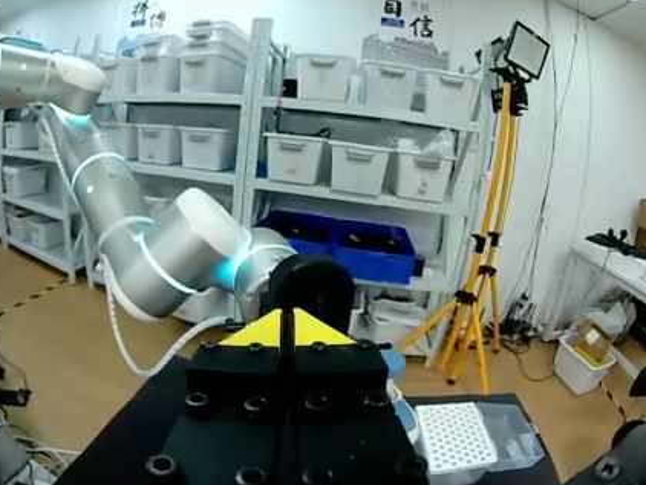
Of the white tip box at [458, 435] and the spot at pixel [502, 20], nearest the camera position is the white tip box at [458, 435].
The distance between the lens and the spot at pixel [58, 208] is 184 centimetres.
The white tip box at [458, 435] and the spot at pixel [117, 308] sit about 211 centimetres from each other.
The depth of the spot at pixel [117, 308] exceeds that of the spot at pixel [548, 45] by 77 centimetres.
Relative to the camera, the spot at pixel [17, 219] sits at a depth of 190 centimetres.
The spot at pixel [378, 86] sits 143 centimetres from the camera.
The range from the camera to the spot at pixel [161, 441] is 36 centimetres.
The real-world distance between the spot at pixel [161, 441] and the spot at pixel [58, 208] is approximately 235 centimetres.
